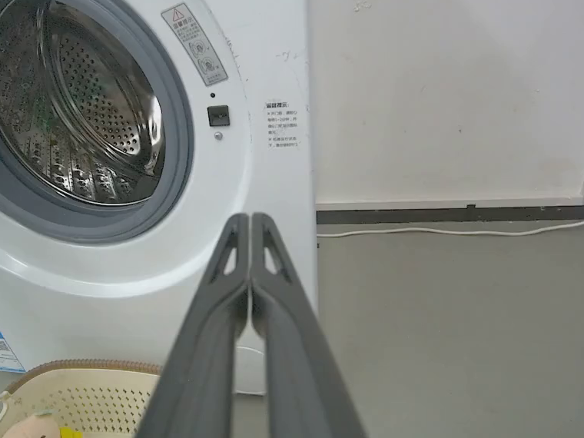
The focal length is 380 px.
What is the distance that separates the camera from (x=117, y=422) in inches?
22.16

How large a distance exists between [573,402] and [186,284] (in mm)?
615

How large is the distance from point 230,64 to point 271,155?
3.89 inches

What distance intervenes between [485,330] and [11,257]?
0.82 m

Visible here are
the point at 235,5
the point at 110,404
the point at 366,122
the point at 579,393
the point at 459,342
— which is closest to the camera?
the point at 235,5

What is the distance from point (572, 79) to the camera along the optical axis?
0.84 metres

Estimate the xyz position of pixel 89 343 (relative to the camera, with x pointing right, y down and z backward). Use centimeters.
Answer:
(-32.5, 20.2, -57.5)

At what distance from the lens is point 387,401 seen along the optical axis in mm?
641

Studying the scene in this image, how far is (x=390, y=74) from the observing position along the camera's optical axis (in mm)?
844

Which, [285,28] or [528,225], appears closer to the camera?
[285,28]

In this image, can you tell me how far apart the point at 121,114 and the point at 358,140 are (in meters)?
0.55

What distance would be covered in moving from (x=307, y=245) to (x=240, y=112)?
0.559 feet

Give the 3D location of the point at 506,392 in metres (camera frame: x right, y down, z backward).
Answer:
(0.338, 0.275, -0.648)

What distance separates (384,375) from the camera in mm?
682

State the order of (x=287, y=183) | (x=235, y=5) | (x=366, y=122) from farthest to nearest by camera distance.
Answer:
(x=366, y=122)
(x=287, y=183)
(x=235, y=5)

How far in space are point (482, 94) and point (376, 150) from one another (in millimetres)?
250

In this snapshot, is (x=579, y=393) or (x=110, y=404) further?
(x=579, y=393)

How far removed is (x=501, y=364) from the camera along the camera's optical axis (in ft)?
2.27

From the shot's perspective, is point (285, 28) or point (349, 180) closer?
point (285, 28)

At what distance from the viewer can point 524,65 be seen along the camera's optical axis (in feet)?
2.73

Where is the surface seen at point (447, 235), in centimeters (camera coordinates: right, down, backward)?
(38.5, 4.0, -100.6)

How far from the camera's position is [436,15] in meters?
0.78

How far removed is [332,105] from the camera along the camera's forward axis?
0.89 metres
